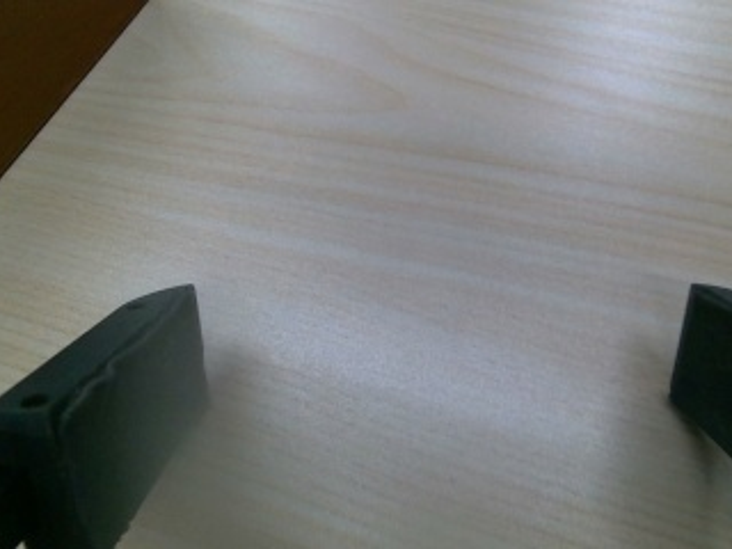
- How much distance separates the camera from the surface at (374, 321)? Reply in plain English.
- Looking through the camera, the surface at (374, 321) is about 10.6 cm away.
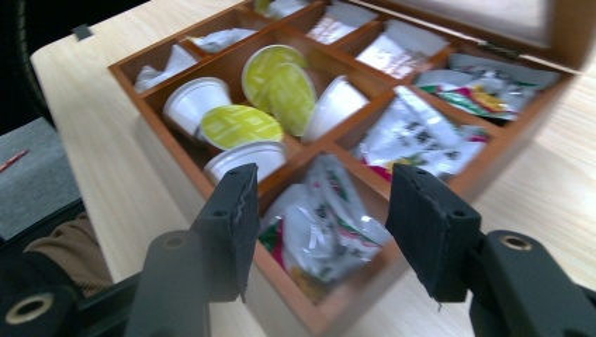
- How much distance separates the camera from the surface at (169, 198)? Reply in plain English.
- Looking through the camera, the surface at (169, 198) is about 21.9 cm away.
